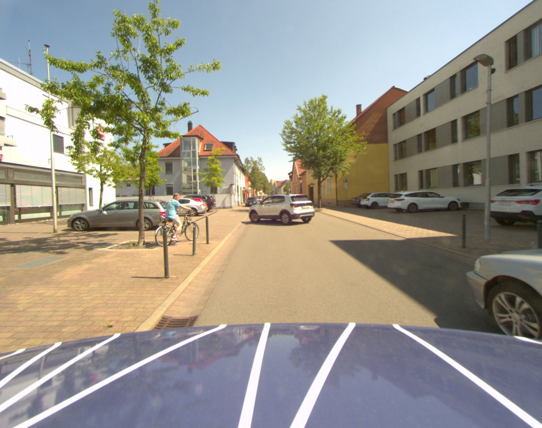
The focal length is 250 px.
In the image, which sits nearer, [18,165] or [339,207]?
[18,165]

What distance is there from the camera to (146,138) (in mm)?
8148

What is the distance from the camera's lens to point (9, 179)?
1399 cm

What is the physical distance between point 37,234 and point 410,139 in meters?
28.0

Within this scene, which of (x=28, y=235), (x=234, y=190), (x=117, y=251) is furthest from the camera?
(x=234, y=190)

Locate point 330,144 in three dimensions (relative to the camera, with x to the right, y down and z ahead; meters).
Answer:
(5.54, -6.47, 22.95)

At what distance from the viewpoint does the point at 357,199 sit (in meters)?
24.3

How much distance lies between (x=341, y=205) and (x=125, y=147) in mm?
23802

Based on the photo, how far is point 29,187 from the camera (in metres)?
15.1

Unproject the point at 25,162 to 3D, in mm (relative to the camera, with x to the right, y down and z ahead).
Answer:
(-14903, -3170, 14850)

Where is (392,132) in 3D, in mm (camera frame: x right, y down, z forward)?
(13201, -8853, 26893)

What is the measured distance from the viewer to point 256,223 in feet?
47.4

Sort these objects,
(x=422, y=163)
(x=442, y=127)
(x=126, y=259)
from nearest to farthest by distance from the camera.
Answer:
(x=126, y=259), (x=442, y=127), (x=422, y=163)

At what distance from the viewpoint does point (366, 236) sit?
9.67m

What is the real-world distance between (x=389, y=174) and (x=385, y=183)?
1086mm

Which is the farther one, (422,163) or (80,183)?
(422,163)

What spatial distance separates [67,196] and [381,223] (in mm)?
21445

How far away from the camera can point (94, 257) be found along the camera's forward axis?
7.05 meters

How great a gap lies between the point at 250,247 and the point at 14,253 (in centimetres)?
714

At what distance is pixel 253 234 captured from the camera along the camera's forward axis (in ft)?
35.9

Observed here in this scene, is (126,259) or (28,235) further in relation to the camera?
(28,235)

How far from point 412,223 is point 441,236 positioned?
146 inches

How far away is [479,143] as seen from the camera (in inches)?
639
